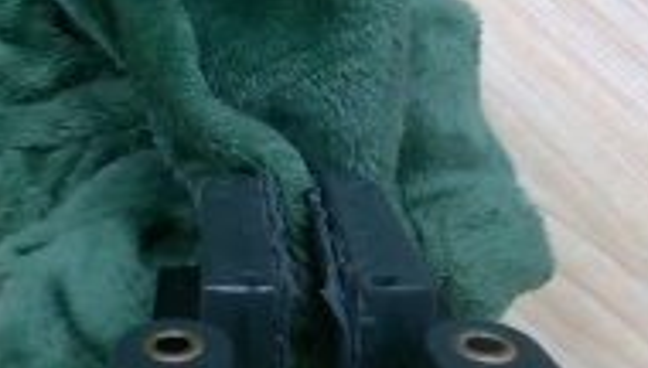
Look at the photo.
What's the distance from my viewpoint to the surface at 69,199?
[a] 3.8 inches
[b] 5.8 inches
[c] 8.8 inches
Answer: [b]
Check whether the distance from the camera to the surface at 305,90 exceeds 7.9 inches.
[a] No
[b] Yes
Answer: [a]
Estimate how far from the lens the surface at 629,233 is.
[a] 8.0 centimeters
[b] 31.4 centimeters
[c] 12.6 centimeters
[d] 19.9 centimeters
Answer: [d]
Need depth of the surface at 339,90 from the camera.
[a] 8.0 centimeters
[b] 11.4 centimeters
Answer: [b]
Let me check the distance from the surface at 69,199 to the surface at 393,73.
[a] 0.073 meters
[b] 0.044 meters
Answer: [a]
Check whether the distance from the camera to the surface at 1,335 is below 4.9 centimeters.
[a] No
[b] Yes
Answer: [a]
